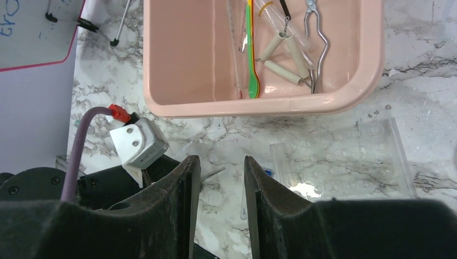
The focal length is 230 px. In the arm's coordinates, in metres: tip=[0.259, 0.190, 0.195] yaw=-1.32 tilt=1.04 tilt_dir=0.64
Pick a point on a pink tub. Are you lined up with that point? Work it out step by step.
Pink tub: at (258, 108)
Spot straight below the gripper: (304, 150)
Offset right in the picture ≈ 0.009 m, ignoring height (the point only appears left of the landing spot because of the viewpoint)
Offset up in the picture ≈ 0.037 m
Picture right, in the arm's axes = (cos(yaw), sin(yaw)) = (cos(-1.32), sin(-1.32)) = (0.248, -0.969)
Picture up, in the arm's axes = (-sin(yaw), cos(yaw)) = (0.969, 0.248)
Move = offset right * picture right + offset up * picture up = 0.009 * (0.248, -0.969) + 0.037 * (0.969, 0.248) = (0.038, 0.000) m
Target = tip + move = (0.259, 0.190) + (0.038, 0.000) = (0.297, 0.190) m
Distance to move = sqrt(0.038^2 + 0.000^2) = 0.038 m
Lined up (within 0.02 m)? 0.038 >= 0.02, so no
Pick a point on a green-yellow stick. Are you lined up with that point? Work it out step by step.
Green-yellow stick: at (251, 54)
Spot straight below the gripper: (304, 150)
Offset right in the picture ≈ -0.060 m
Offset up in the picture ≈ 0.131 m
Picture right, in the arm's axes = (cos(yaw), sin(yaw)) = (cos(-1.32), sin(-1.32)) = (0.248, -0.969)
Picture up, in the arm's axes = (-sin(yaw), cos(yaw)) = (0.969, 0.248)
Move = offset right * picture right + offset up * picture up = -0.060 * (0.248, -0.969) + 0.131 * (0.969, 0.248) = (0.112, 0.091) m
Target = tip + move = (0.259, 0.190) + (0.112, 0.091) = (0.371, 0.281) m
Distance to move = sqrt(0.112^2 + 0.091^2) = 0.144 m
Lined up (within 0.02 m)? 0.144 >= 0.02, so no
